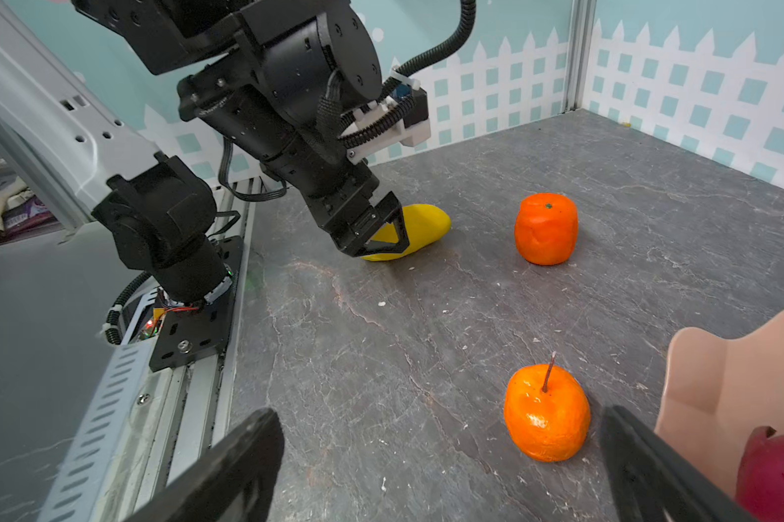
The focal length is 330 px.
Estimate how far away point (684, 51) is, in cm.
56.5
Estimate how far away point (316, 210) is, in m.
0.31
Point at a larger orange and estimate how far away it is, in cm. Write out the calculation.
Pixel: (545, 419)
Opposite edges: (504, 412), (590, 412)
Size in pixels = 590 - 504 = 86 px
Physical size ≈ 5.8 cm
Depth = focal length × physical size / size in pixels = 330 × 5.8 / 86 = 22.3 cm
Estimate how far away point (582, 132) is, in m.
0.66
